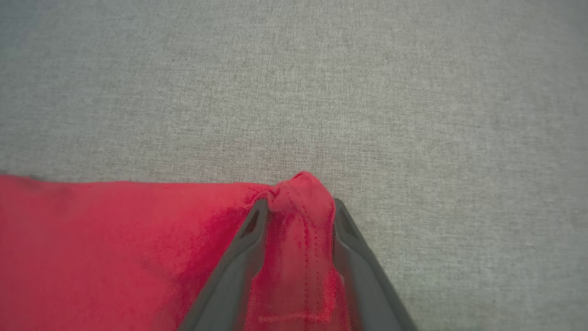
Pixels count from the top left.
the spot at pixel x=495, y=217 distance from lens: 3.9 inches.
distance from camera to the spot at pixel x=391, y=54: 4.7 inches.
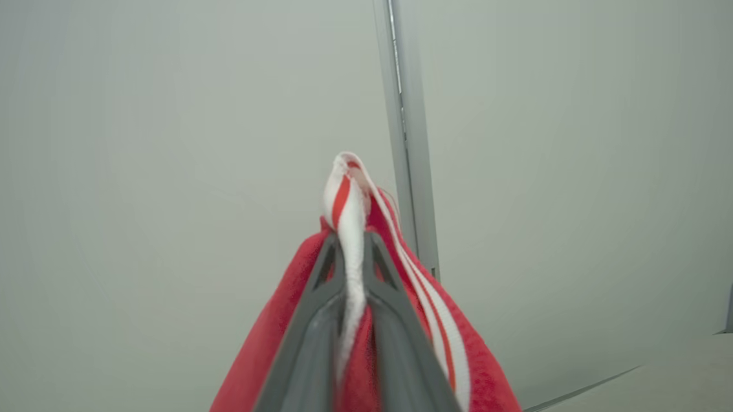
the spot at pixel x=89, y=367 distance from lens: 19.2 inches.
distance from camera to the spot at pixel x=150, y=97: 18.6 inches.
